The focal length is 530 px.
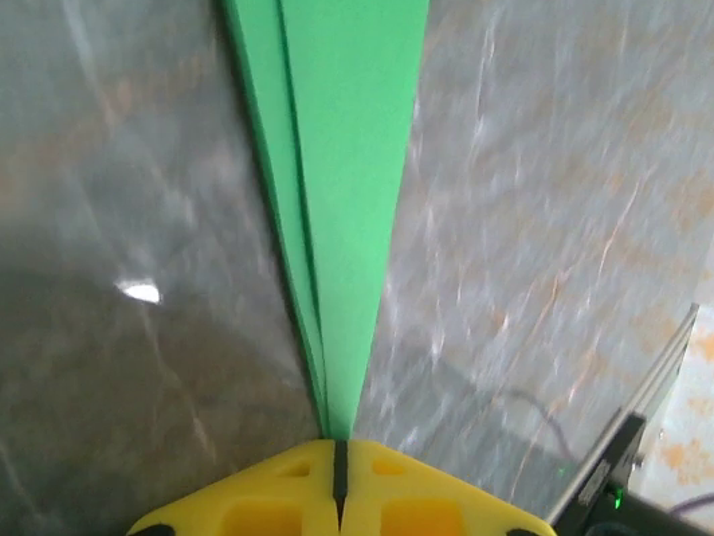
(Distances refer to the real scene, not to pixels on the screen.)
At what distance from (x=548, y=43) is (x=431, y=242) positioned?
53 mm

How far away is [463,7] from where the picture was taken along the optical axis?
8.7 cm

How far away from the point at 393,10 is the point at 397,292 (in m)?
0.046

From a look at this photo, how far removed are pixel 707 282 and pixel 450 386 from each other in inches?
20.43

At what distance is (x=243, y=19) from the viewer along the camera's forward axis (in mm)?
54

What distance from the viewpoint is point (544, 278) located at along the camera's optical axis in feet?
0.513

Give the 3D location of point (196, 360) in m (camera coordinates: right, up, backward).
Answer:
(-0.020, -0.011, -0.064)

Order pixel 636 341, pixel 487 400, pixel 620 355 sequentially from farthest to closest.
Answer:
pixel 636 341
pixel 620 355
pixel 487 400

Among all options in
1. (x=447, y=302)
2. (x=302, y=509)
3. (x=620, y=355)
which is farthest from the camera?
(x=620, y=355)

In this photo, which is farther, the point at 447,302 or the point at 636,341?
the point at 636,341

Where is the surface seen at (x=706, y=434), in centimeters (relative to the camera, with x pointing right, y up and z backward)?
(36.9, -17.6, -57.0)

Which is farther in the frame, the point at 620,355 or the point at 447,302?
the point at 620,355

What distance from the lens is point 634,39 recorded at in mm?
158

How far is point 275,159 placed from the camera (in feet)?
0.207

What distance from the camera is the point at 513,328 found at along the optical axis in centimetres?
14.8

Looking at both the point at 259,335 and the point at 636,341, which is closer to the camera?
the point at 259,335

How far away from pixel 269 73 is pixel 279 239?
0.82 inches

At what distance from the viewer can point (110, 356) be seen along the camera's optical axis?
55 millimetres

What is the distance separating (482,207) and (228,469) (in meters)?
0.072

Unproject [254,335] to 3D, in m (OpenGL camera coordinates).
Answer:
(-0.014, -0.009, -0.071)

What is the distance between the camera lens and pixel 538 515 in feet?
0.816

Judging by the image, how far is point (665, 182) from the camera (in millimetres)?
249
